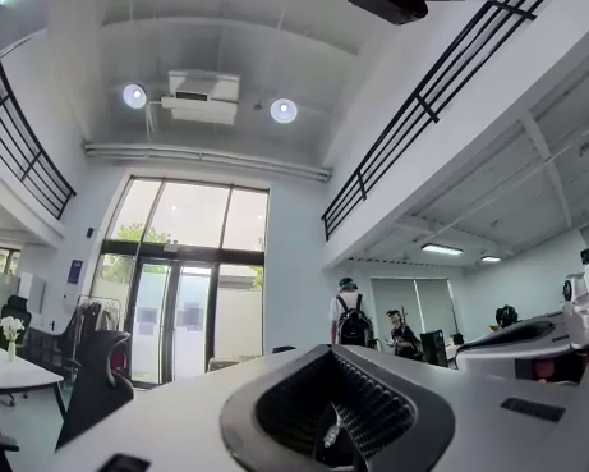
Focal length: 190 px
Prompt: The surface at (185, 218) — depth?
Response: Approximately 423.6 cm.

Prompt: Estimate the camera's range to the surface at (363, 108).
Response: Approximately 338.7 cm.

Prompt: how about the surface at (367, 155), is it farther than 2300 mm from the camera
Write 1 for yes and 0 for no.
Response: 1

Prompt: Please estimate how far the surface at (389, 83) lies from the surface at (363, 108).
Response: Approximately 78.4 cm.

